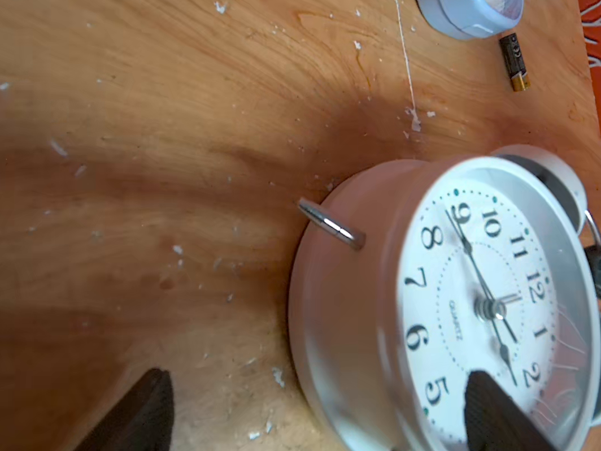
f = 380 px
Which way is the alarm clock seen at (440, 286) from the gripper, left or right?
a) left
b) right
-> b) right
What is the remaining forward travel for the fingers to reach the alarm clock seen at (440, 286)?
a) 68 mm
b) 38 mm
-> b) 38 mm
